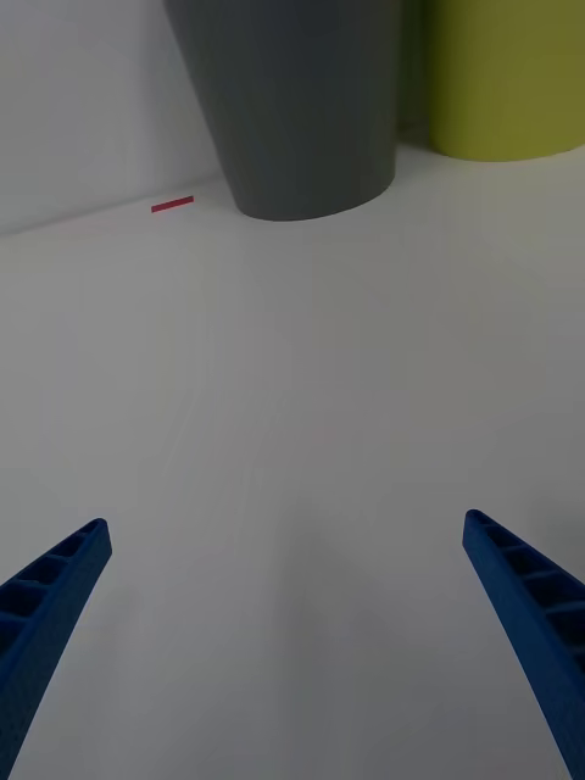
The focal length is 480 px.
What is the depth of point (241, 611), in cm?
17.6
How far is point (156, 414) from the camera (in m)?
0.26
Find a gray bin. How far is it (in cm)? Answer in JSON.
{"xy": [299, 110], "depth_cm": 35.1}
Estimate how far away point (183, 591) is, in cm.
18.6
